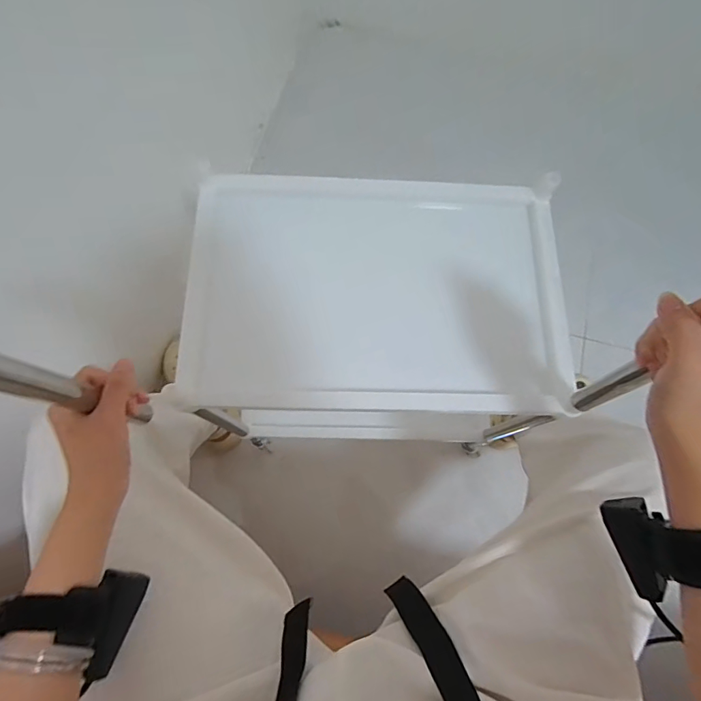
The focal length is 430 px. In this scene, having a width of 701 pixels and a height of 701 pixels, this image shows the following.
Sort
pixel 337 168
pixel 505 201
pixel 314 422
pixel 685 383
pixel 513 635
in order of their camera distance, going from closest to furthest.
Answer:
1. pixel 685 383
2. pixel 513 635
3. pixel 505 201
4. pixel 314 422
5. pixel 337 168

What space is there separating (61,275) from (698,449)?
65.9 cm

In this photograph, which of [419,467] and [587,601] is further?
[419,467]

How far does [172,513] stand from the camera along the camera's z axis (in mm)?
438

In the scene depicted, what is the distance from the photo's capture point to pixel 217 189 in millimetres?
536

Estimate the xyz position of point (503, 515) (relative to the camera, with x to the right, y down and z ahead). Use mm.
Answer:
(289, 310, 807)

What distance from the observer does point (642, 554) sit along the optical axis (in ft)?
1.08

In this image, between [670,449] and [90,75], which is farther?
[90,75]

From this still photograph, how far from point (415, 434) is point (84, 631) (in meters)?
0.56

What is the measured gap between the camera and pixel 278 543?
95.6cm

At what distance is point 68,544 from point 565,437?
58.3cm

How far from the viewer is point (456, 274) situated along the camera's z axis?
1.870ft

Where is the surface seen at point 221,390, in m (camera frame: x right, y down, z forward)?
(-0.144, 0.045, 0.477)

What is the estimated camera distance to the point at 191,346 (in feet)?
1.59

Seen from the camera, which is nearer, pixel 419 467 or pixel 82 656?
pixel 82 656

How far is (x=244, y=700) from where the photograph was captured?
1.120ft

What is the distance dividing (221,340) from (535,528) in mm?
403

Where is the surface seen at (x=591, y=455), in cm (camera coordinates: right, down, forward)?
(29.7, 12.9, 52.9)

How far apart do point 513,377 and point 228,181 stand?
0.43 m

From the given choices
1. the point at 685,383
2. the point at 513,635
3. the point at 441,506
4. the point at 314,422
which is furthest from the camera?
the point at 441,506

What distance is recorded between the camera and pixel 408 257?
0.58 m

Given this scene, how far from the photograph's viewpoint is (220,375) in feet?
1.60

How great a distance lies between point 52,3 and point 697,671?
91.6cm
